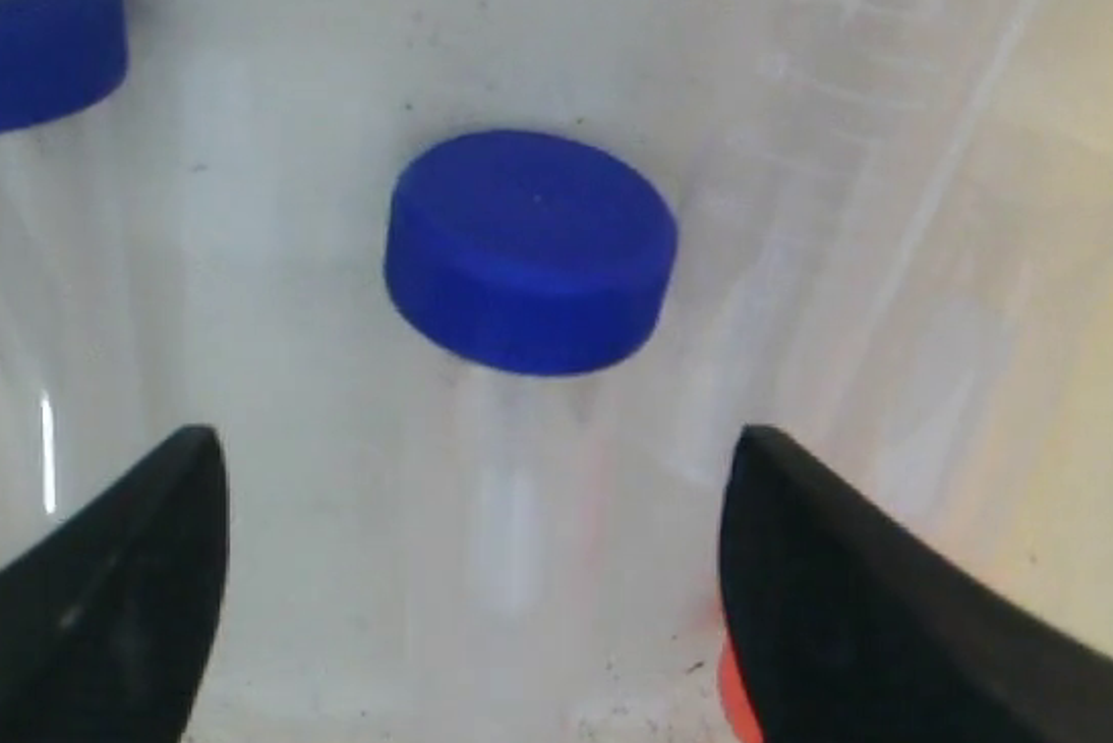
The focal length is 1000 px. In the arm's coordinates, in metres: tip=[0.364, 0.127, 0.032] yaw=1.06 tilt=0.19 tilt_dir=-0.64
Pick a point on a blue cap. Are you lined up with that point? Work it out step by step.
Blue cap: at (528, 241)
Where the gripper would land: (487, 342)
Error right in the picture ~ 0.004 m
Error up in the picture ~ 0.031 m
Picture right, in the arm's axes = (cos(yaw), sin(yaw)) = (cos(1.06), sin(1.06)) = (0.489, 0.872)
Picture up, in the arm's axes = (-sin(yaw), cos(yaw)) = (-0.872, 0.489)
Move = error right * picture right + error up * picture up = 0.004 * (0.489, 0.872) + 0.031 * (-0.872, 0.489) = (-0.025, 0.019) m
New position = tip + move = (0.364, 0.127) + (-0.025, 0.019) = (0.339, 0.146) m
Length of the move = sqrt((-0.025)**2 + 0.019**2) = 0.031 m
Lined up (within 0.02 m)? 0.031 >= 0.02, so no
